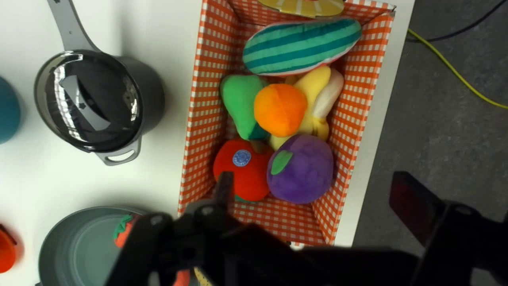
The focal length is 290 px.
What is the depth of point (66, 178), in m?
0.446
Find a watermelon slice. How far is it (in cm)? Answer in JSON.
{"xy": [301, 45], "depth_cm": 26.2}
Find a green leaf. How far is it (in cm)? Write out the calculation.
Location: (281, 162)
Edges: (272, 174), (287, 151)
Span in pixels = sqrt((287 - 272)^2 + (174 - 151)^2) = 27 px
Real span: about 2.9 cm
Distance = focal length * real span / span in pixels = 290 * 2.9 / 27 = 31.1 cm
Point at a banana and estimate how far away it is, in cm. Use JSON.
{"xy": [313, 91], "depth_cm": 31.2}
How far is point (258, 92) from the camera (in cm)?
31.0
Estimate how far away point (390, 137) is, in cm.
116.6
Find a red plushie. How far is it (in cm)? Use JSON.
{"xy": [246, 175], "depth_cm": 33.6}
